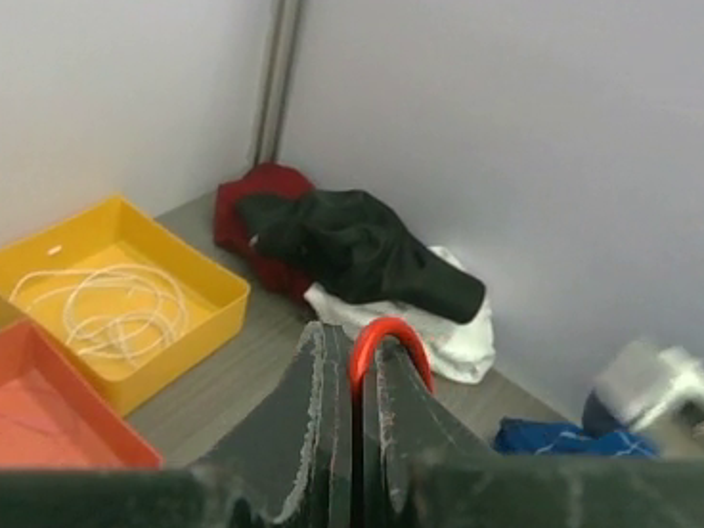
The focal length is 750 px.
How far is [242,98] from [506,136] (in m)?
0.33

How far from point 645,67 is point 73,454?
601 mm

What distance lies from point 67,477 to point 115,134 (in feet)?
2.60

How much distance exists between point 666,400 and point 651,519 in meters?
0.23

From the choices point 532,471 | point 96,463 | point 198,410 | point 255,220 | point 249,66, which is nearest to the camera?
point 532,471

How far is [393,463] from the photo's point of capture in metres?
0.08

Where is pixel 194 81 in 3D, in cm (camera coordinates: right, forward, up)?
(-17.3, 82.8, 20.1)

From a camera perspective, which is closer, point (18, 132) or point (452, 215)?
point (18, 132)

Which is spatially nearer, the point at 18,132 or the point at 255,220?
the point at 18,132

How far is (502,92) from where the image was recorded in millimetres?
752

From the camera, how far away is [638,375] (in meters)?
0.26

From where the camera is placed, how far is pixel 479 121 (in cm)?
78.2

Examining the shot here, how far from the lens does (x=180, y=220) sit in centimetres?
91.1

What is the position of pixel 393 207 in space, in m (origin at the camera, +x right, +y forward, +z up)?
(0.050, 0.900, 0.068)

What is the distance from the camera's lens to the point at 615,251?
74.4cm

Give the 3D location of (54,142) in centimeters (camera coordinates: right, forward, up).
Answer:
(-28.5, 72.3, 11.7)

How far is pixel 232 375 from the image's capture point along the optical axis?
29.46 inches

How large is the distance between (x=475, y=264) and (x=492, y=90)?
203 millimetres

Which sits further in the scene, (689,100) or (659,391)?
(689,100)

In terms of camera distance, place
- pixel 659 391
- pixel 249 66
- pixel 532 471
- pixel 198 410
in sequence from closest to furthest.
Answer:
1. pixel 532 471
2. pixel 659 391
3. pixel 198 410
4. pixel 249 66

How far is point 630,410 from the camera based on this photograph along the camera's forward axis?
0.25 metres

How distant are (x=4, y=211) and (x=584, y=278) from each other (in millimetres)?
579

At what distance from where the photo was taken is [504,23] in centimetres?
72.2
